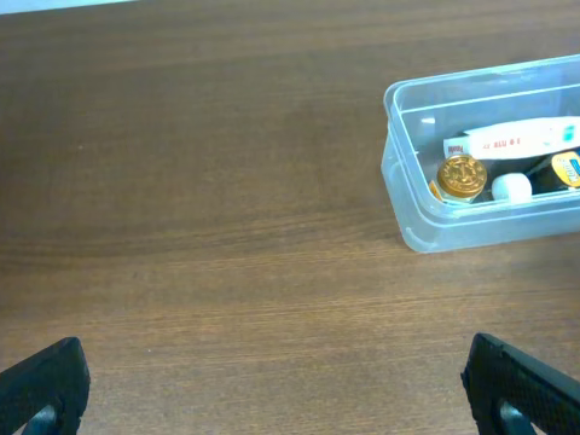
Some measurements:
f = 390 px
depth reading for point (x=489, y=105) (centimeters):
37
depth reading for point (x=404, y=173) (centimeters):
33
depth reading for point (x=121, y=195) (centimeters):
41
depth reading for point (x=96, y=94) (centimeters):
48
depth reading for point (x=67, y=349) (centimeters):
9
depth reading for point (x=481, y=123) (centimeters):
39
